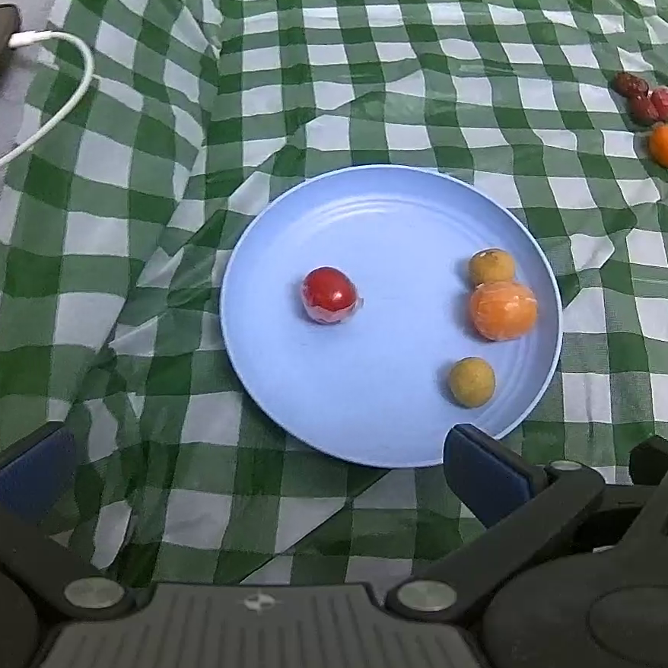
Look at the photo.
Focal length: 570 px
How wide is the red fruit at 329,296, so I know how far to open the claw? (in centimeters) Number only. 3.0
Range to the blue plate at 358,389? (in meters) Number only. 0.308
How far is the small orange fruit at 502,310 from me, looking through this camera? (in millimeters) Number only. 299
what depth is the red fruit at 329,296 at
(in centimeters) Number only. 31.7
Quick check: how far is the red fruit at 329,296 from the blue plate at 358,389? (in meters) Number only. 0.055
